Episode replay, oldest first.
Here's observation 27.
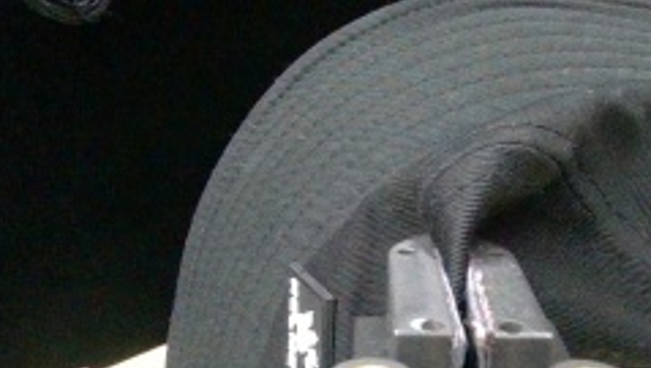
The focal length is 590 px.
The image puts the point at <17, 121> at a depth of 41 inches.
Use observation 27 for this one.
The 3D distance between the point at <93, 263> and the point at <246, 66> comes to 19 inches.
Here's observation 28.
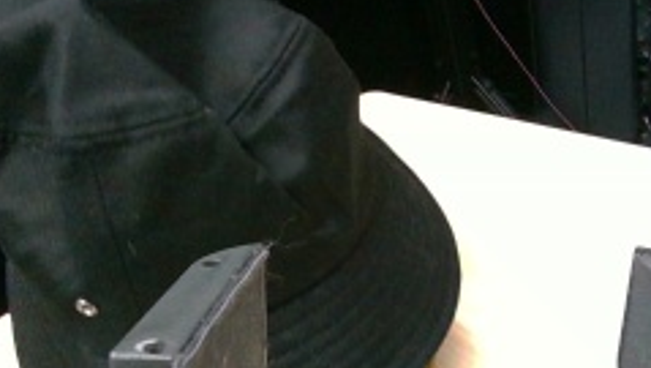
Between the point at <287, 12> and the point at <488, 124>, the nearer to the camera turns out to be the point at <287, 12>.
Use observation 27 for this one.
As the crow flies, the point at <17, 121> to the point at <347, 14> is 25 inches.
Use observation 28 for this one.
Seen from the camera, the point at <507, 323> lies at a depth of 14 inches.
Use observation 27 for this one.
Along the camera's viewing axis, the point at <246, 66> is 47 inches out.
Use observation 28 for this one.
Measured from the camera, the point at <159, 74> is 9 inches away.
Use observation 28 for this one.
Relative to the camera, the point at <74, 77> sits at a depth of 9 inches.
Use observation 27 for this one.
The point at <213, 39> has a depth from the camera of 45 inches.
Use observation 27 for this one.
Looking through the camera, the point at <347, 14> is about 49 inches away.
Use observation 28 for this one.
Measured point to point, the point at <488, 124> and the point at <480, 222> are 6 inches apart.
